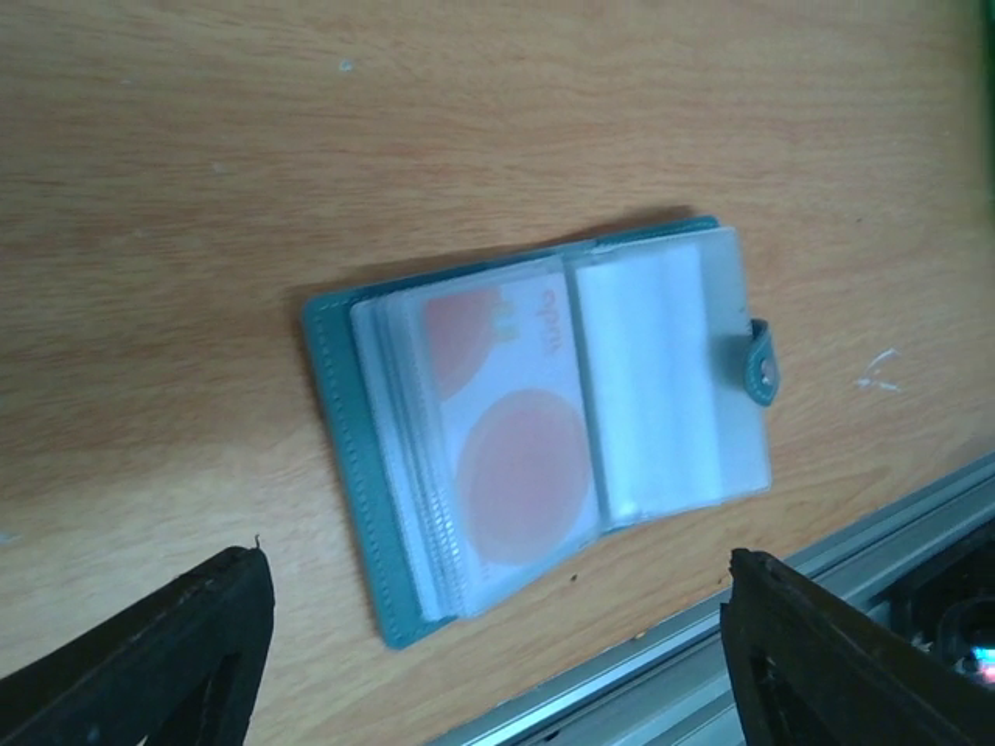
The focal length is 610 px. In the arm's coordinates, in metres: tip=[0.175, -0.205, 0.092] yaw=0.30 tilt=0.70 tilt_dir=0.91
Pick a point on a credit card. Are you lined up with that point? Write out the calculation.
Credit card: at (515, 443)
Where the gripper would land if lowered straight down: (322, 473)
Gap right in the picture ≈ 0.053 m
Gap up in the picture ≈ 0.006 m
Picture right, in the arm's axes = (cos(yaw), sin(yaw)) = (cos(0.30), sin(0.30)) = (0.955, 0.296)
Picture up, in the arm's axes = (-sin(yaw), cos(yaw)) = (-0.296, 0.955)
Move = gap right × picture right + gap up × picture up = 0.053 × (0.955, 0.296) + 0.006 × (-0.296, 0.955) = (0.049, 0.021) m
Goal = tip + move = (0.175, -0.205) + (0.049, 0.021) = (0.224, -0.184) m
Distance to move = √(0.049² + 0.021²) = 0.053 m
Lined up (within 0.02 m)? 0.053 ≥ 0.02, so no
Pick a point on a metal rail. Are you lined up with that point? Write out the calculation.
Metal rail: at (684, 650)
Where the gripper would land if lowered straight down: (322, 473)
Gap right in the picture ≈ 0.164 m
Gap up in the picture ≈ -0.104 m
Picture right, in the arm's axes = (cos(yaw), sin(yaw)) = (cos(0.30), sin(0.30)) = (0.955, 0.296)
Picture up, in the arm's axes = (-sin(yaw), cos(yaw)) = (-0.296, 0.955)
Move = gap right × picture right + gap up × picture up = 0.164 × (0.955, 0.296) + (-0.104) × (-0.296, 0.955) = (0.187, -0.051) m
Goal = tip + move = (0.175, -0.205) + (0.187, -0.051) = (0.362, -0.256) m
Distance to move = √(0.187² + (-0.051)²) = 0.194 m
Lined up (within 0.02 m)? 0.194 ≥ 0.02, so no
